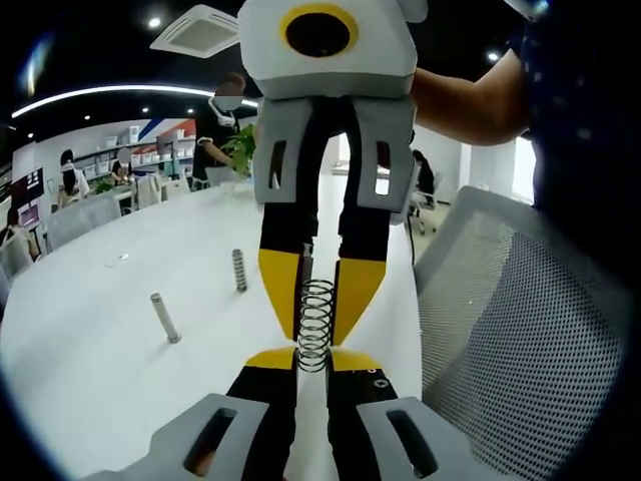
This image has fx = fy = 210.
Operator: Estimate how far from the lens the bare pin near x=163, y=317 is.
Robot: 16.1 cm
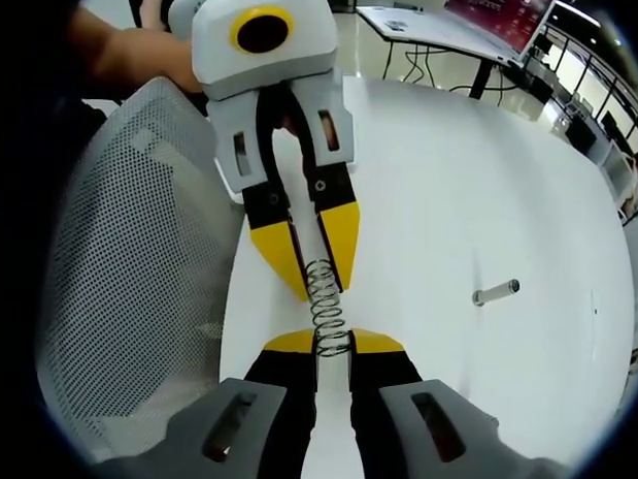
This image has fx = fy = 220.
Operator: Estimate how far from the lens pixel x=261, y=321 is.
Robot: 18.1 cm
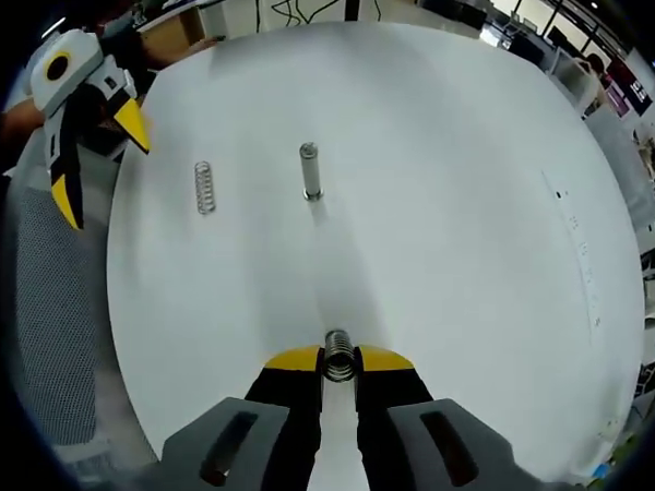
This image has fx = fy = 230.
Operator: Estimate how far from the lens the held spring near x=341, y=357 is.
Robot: 11.1 cm
